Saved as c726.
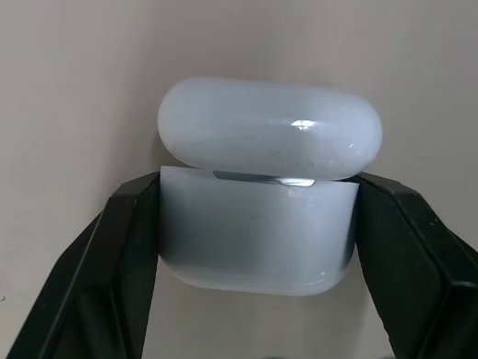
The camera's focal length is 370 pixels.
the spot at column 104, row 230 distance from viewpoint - 69 mm
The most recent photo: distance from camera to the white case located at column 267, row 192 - 82 mm
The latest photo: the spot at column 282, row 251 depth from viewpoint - 83 mm
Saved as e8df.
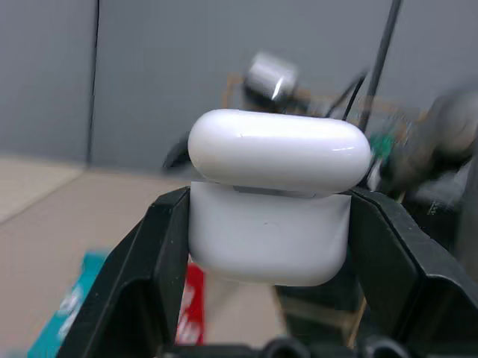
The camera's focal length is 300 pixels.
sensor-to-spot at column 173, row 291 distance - 72 mm
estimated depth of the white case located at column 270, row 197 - 89 mm
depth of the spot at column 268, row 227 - 88 mm
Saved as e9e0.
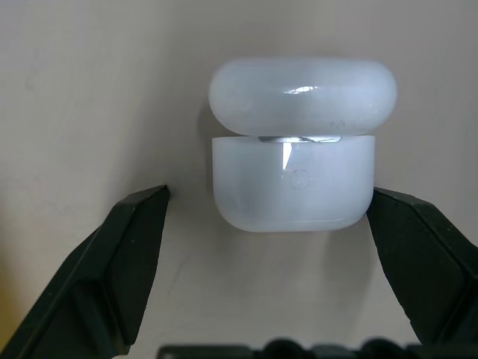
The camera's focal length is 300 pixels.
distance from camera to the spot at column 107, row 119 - 98 mm
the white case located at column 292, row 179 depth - 81 mm
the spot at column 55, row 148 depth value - 99 mm
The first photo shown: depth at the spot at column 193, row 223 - 84 mm
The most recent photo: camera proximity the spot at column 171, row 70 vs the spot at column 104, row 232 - the spot at column 104, row 232
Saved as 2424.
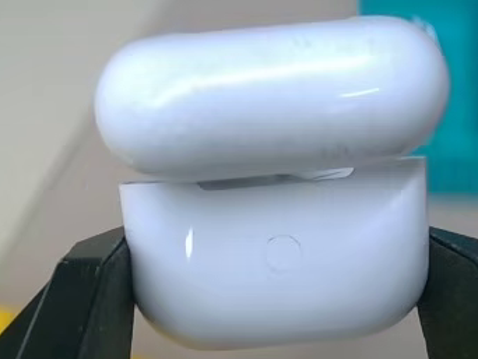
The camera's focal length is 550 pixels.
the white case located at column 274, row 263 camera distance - 85 mm
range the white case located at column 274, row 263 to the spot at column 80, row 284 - 29 mm
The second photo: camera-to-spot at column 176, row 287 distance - 76 mm
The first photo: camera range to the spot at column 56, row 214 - 90 mm
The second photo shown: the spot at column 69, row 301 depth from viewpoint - 278 mm
